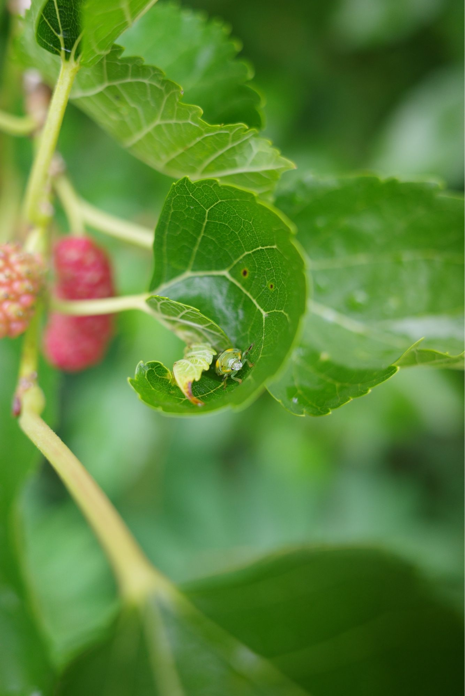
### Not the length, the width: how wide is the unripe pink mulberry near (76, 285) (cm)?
Looks like 1.0 centimeters.

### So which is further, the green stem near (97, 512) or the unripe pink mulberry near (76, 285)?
The unripe pink mulberry lies farther out.

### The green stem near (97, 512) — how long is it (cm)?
Maybe 3.0 centimeters.

